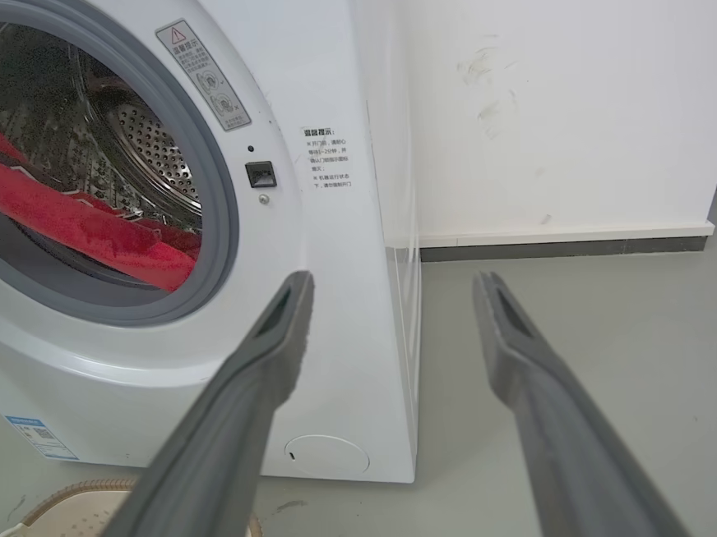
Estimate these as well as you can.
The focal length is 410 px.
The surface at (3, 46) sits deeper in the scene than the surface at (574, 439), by 37.0 cm.
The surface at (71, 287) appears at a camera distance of 49.4 cm.
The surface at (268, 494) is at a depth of 60.6 cm.
